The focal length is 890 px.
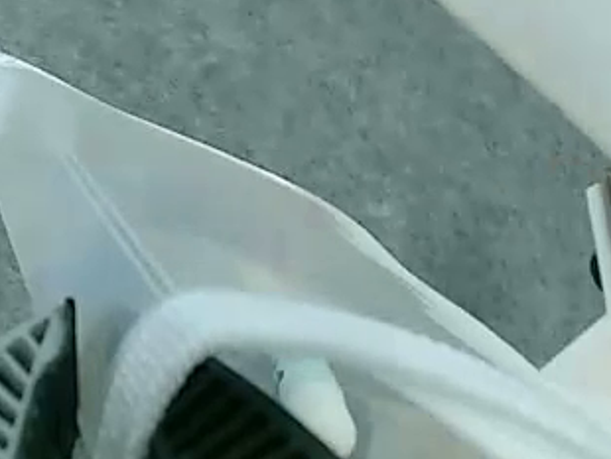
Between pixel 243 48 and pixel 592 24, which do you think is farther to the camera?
pixel 592 24

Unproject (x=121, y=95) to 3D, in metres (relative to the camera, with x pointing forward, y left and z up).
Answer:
(0.362, 0.076, 0.056)

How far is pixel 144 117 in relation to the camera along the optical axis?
36.5 centimetres

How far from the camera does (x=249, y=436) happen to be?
99 millimetres

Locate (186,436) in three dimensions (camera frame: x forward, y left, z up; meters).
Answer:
(0.101, 0.014, -0.024)

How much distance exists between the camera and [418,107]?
1.445 ft

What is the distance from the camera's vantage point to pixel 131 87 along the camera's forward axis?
366 millimetres

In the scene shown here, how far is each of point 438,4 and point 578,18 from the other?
81mm

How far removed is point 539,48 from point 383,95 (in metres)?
0.130

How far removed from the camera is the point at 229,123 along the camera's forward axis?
0.384 meters

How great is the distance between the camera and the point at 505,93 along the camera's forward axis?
0.471m

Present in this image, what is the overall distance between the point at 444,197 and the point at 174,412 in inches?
13.22

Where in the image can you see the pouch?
[198, 219]

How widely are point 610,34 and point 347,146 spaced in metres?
0.173

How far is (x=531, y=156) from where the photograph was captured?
467 mm

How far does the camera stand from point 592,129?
0.537 metres
